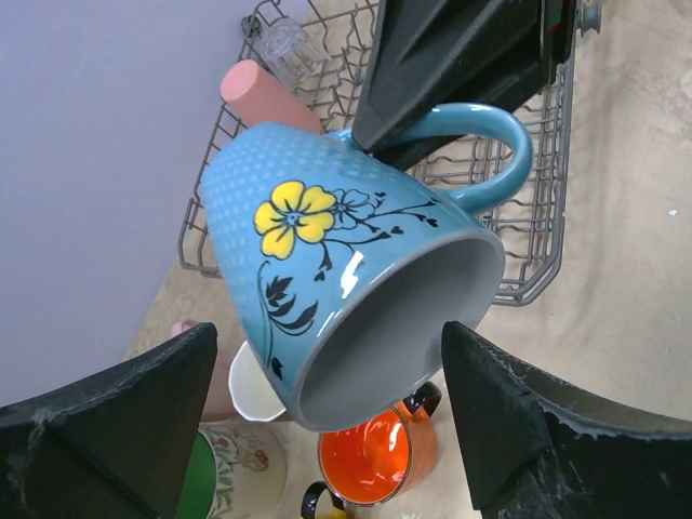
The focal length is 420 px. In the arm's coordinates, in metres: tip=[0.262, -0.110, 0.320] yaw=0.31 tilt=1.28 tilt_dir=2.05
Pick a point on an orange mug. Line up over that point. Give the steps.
Orange mug: at (373, 460)
Spot straight below the gripper: (328, 333)
Error right in the picture ≈ -0.128 m (measured parallel to the ground, though from here the point appears right of the landing spot)
Error up in the picture ≈ -0.052 m
Picture right, in the arm's axes = (cos(yaw), sin(yaw)) = (cos(0.31), sin(0.31)) = (0.952, 0.305)
Picture up, in the arm's axes = (-sin(yaw), cos(yaw)) = (-0.305, 0.952)
Move = error right × picture right + error up × picture up = -0.128 × (0.952, 0.305) + (-0.052) × (-0.305, 0.952) = (-0.106, -0.089) m
Target = tip + move = (0.262, -0.110) + (-0.106, -0.089) = (0.156, -0.199) m
Distance to move = √((-0.106)² + (-0.089)²) = 0.138 m
Lined up before the move (within 0.02 m)? 0.138 ≥ 0.02, so no
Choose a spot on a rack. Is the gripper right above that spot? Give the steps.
Rack: at (530, 221)
Spot straight below the gripper: (328, 333)
Error right in the picture ≈ 0.057 m
Error up in the picture ≈ 0.171 m
Picture right, in the arm's axes = (cos(yaw), sin(yaw)) = (cos(0.31), sin(0.31)) = (0.952, 0.305)
Picture up, in the arm's axes = (-sin(yaw), cos(yaw)) = (-0.305, 0.952)
Move = error right × picture right + error up × picture up = 0.057 × (0.952, 0.305) + 0.171 × (-0.305, 0.952) = (0.002, 0.180) m
Target = tip + move = (0.262, -0.110) + (0.002, 0.180) = (0.264, 0.070) m
Distance to move = √(0.002² + 0.180²) = 0.180 m
Lined up (within 0.02 m)? 0.180 ≥ 0.02, so no
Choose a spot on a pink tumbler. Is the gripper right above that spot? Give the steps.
Pink tumbler: at (255, 94)
Spot straight below the gripper: (328, 333)
Error right in the picture ≈ -0.211 m
Error up in the picture ≈ 0.355 m
Picture right, in the arm's axes = (cos(yaw), sin(yaw)) = (cos(0.31), sin(0.31)) = (0.952, 0.305)
Picture up, in the arm's axes = (-sin(yaw), cos(yaw)) = (-0.305, 0.952)
Move = error right × picture right + error up × picture up = -0.211 × (0.952, 0.305) + 0.355 × (-0.305, 0.952) = (-0.309, 0.274) m
Target = tip + move = (0.262, -0.110) + (-0.309, 0.274) = (-0.047, 0.164) m
Distance to move = √((-0.309)² + 0.274²) = 0.413 m
Lined up (within 0.02 m)? 0.413 ≥ 0.02, so no
